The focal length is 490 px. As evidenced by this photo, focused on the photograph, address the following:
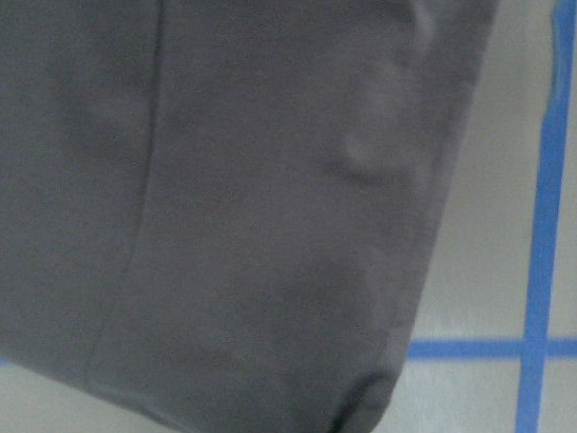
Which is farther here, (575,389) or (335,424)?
(575,389)

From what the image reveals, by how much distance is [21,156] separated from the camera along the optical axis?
20.2 cm

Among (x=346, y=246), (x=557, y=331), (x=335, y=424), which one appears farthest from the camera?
(x=557, y=331)

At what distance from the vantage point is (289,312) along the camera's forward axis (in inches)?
7.21

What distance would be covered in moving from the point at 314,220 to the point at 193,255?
0.162 ft

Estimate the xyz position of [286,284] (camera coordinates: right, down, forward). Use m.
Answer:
(-0.001, 0.026, 0.185)

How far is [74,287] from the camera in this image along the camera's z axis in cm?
19.8

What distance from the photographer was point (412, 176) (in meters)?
0.19

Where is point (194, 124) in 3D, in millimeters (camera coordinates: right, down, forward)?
(-38, -37, 196)

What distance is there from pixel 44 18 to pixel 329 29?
0.366 feet

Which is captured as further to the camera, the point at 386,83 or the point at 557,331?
the point at 557,331

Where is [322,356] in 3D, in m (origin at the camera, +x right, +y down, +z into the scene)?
(0.012, 0.050, 0.176)

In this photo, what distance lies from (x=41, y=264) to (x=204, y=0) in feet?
0.41

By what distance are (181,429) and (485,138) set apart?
167 mm

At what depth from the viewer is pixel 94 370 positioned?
0.642ft

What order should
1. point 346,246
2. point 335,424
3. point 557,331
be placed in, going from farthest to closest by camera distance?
point 557,331, point 346,246, point 335,424

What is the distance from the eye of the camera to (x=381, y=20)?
18.4 cm

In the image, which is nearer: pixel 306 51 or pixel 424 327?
pixel 306 51

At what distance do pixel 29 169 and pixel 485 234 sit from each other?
19.0cm

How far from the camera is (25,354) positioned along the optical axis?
8.00 inches

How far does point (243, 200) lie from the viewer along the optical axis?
191 millimetres

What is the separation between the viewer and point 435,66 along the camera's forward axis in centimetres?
18.6

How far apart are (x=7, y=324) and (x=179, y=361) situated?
7.5cm
